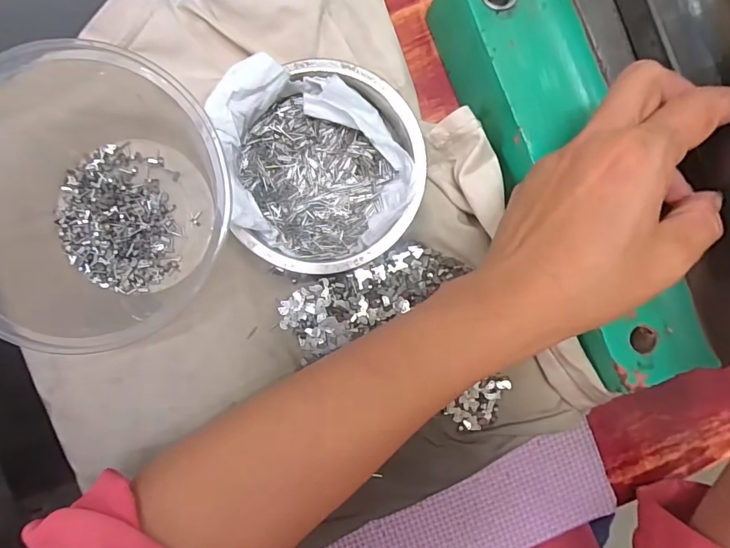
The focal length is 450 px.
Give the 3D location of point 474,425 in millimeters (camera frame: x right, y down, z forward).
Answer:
(67, 95, 291)

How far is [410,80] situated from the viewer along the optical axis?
29.4cm

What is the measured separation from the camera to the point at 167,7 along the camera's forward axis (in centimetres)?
27.0

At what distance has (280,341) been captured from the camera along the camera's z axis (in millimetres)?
276

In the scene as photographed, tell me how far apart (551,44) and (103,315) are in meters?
0.297

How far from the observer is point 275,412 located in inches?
7.63

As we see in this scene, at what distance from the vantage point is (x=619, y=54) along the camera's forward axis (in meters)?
0.249

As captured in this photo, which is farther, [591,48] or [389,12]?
[389,12]

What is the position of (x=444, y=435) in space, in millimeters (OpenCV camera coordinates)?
(48, 100, 287)

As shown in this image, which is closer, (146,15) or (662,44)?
(662,44)

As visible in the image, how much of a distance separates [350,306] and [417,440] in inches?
3.68

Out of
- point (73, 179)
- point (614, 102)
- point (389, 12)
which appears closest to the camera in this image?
point (614, 102)

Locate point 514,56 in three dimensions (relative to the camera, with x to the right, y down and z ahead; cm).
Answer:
(8.0, -11.8, 25.4)

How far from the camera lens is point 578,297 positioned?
0.596ft

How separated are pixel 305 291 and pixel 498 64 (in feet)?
0.549

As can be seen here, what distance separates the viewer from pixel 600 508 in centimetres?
30.6

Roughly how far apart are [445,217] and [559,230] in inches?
4.01

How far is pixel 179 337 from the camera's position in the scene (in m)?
0.267

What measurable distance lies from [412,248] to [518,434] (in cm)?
13.4

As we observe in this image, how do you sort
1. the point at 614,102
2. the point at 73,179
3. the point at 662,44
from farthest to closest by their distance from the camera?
1. the point at 73,179
2. the point at 662,44
3. the point at 614,102

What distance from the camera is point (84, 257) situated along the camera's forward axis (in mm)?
264

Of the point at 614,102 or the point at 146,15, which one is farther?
the point at 146,15

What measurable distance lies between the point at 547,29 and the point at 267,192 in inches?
7.06
